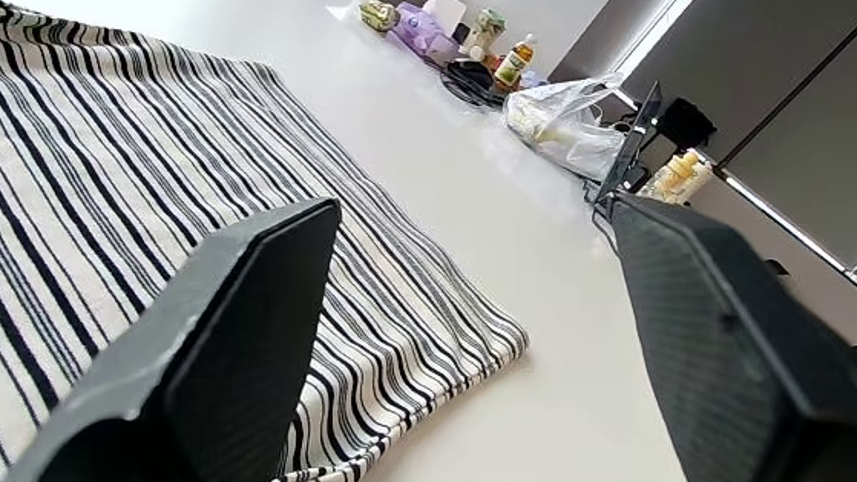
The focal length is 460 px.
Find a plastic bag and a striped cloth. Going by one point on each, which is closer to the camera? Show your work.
Plastic bag: at (552, 117), depth: about 92.2 cm
Striped cloth: at (137, 145), depth: about 24.0 cm
Compare the depths: 24.0 < 92.2
Answer: striped cloth
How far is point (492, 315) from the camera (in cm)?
32.7
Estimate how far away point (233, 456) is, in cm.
6.4
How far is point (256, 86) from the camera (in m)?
0.376
